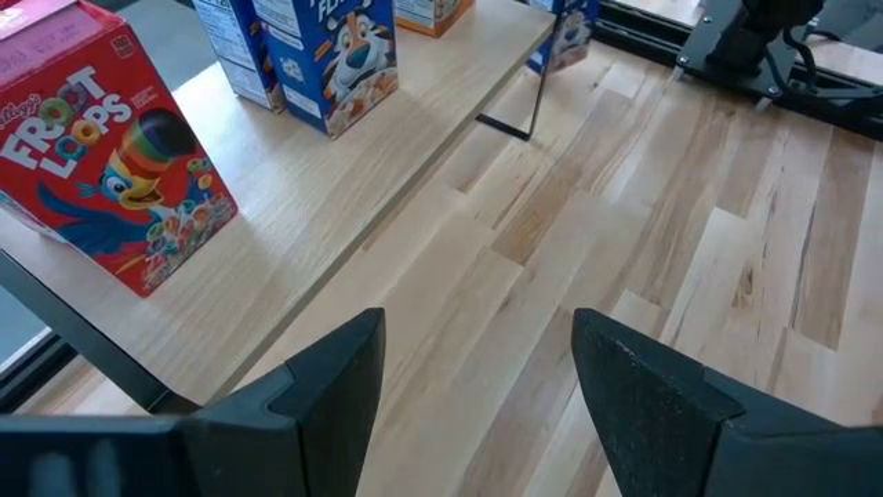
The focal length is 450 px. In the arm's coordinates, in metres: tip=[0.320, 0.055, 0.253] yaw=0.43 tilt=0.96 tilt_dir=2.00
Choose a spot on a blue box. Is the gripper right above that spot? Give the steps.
Blue box: pixel (329, 35)
Going straight down, the gripper lands at: (456, 486)
Gap right in the picture ≈ -0.076 m
Gap up in the picture ≈ 0.198 m
Picture right, in the arm's axes = (cos(yaw), sin(yaw)) = (cos(0.43), sin(0.43)) = (0.909, 0.417)
Picture up, in the arm's axes = (-sin(yaw), cos(yaw)) = (-0.417, 0.909)
Move = gap right · picture right + gap up · picture up = -0.076 · (0.909, 0.417) + 0.198 · (-0.417, 0.909) = (-0.152, 0.148) m
Target = tip + move = (0.320, 0.055) + (-0.152, 0.148) = (0.168, 0.203) m
Length of the move = √((-0.152)² + 0.148²) = 0.212 m
Lined up (within 0.02 m)? 0.212 ≥ 0.02, so no
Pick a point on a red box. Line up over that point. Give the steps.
Red box: pixel (112, 184)
Going straight down, the gripper lands at: (456, 486)
Gap right in the picture ≈ -0.157 m
Gap up in the picture ≈ 0.089 m
Picture right, in the arm's axes = (cos(yaw), sin(yaw)) = (cos(0.43), sin(0.43)) = (0.909, 0.417)
Picture up, in the arm's axes = (-sin(yaw), cos(yaw)) = (-0.417, 0.909)
Move = gap right · picture right + gap up · picture up = -0.157 · (0.909, 0.417) + 0.089 · (-0.417, 0.909) = (-0.180, 0.015) m
Target = tip + move = (0.320, 0.055) + (-0.180, 0.015) = (0.140, 0.070) m
Length of the move = √((-0.180)² + 0.015²) = 0.181 m
Lined up before moving (within 0.02 m)? 0.181 ≥ 0.02, so no
